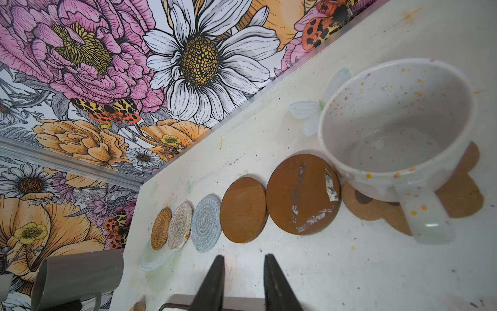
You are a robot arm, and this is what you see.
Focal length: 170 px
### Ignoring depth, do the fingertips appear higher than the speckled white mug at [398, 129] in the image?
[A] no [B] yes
[A] no

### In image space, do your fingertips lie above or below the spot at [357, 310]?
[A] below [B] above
[B] above

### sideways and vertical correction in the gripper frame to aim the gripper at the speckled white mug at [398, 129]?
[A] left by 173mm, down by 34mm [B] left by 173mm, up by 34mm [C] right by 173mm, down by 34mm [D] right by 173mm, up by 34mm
[D] right by 173mm, up by 34mm

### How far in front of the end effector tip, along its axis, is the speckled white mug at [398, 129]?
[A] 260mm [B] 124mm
[B] 124mm

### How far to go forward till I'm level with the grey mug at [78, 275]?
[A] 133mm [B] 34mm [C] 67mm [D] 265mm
[A] 133mm

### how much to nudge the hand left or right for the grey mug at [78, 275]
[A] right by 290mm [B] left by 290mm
[B] left by 290mm

